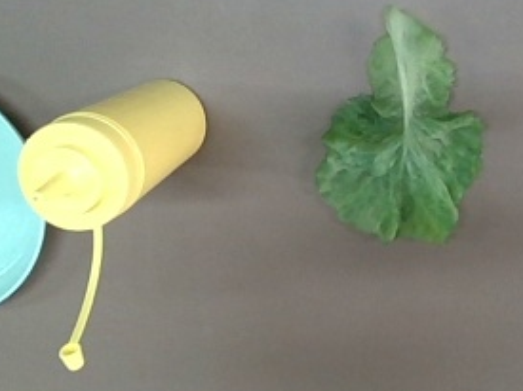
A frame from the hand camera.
To approach the yellow squeeze bottle at column 96, row 158 from the side facing the lettuce leaf, do I come in from the left or right, in the camera view? Format: JSON
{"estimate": "right"}
Suppose a tracker confused the two and placed the lettuce leaf at the yellow squeeze bottle at column 96, row 158's location. In the image, is its error toward the right or left? Format: JSON
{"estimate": "left"}
